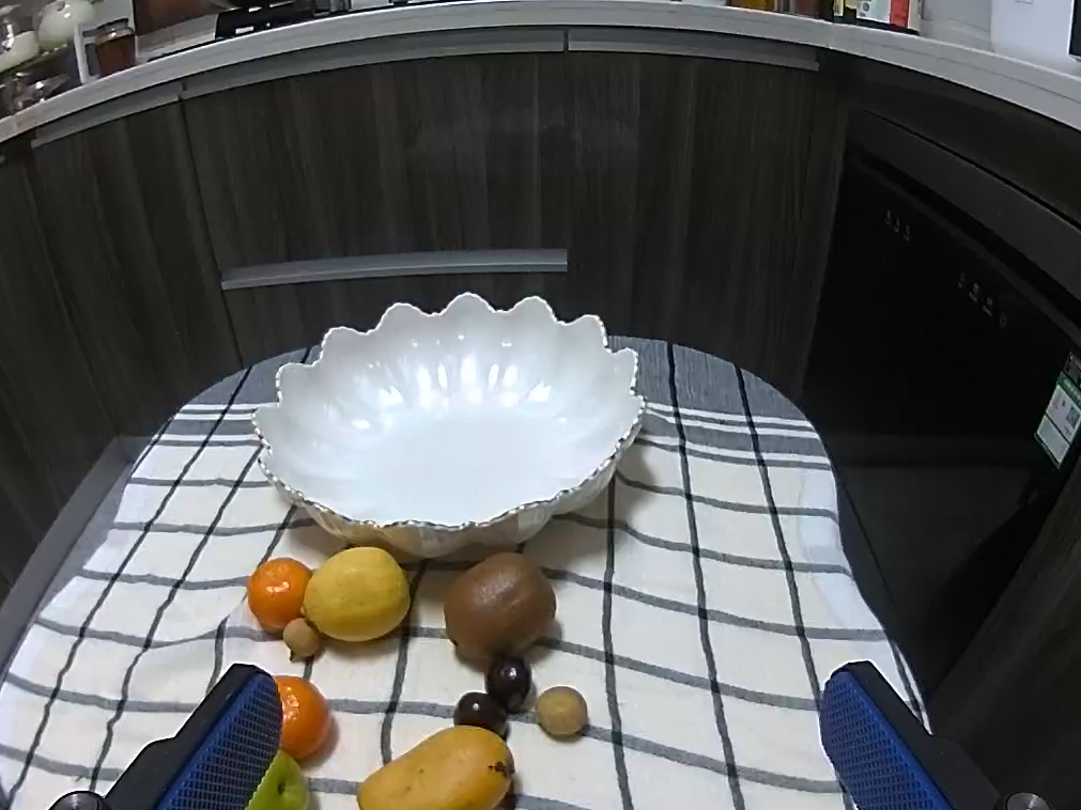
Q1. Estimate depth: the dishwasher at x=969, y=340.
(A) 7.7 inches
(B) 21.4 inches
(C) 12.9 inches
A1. (B)

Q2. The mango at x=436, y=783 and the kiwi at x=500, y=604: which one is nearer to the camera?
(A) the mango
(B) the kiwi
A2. (A)

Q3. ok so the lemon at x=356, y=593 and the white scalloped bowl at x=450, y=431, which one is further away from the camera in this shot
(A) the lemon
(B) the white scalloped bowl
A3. (B)

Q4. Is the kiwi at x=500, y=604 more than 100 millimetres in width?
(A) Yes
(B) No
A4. (B)

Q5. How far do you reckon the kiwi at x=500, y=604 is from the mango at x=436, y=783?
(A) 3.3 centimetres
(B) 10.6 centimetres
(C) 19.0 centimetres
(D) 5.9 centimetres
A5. (B)

